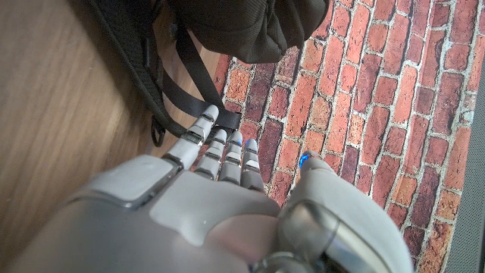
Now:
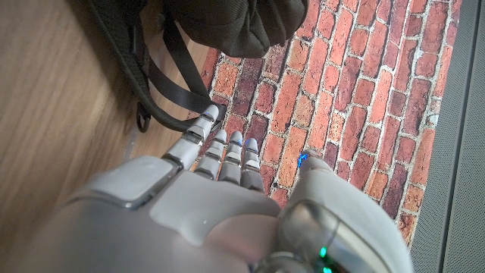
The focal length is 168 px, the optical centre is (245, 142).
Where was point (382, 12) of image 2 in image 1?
[402, 4]
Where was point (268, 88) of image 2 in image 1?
[282, 91]
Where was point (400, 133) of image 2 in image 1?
[429, 133]
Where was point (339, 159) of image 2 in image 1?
[361, 163]
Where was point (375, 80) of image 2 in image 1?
[398, 76]
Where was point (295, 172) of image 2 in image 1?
hidden
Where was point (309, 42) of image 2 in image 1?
[324, 41]
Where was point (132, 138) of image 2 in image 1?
[148, 152]
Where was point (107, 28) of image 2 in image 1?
[119, 43]
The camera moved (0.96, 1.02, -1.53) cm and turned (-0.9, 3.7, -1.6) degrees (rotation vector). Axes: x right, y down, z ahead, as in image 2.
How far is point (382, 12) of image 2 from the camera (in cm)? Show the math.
In image 1: (402, 4)
Lens distortion: small, but non-square pixels can throw off triangulation
Estimated depth ≈ 61.0 cm
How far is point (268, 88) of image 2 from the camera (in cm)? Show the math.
In image 1: (282, 91)
Lens distortion: small
With the camera's turn undone = (282, 91) rotated by (0.9, -3.7, 1.6) degrees = (272, 90)
Parallax in x = 272 − 268 = 4 px, too small to triangulate
Estimated depth ≈ 54.7 cm
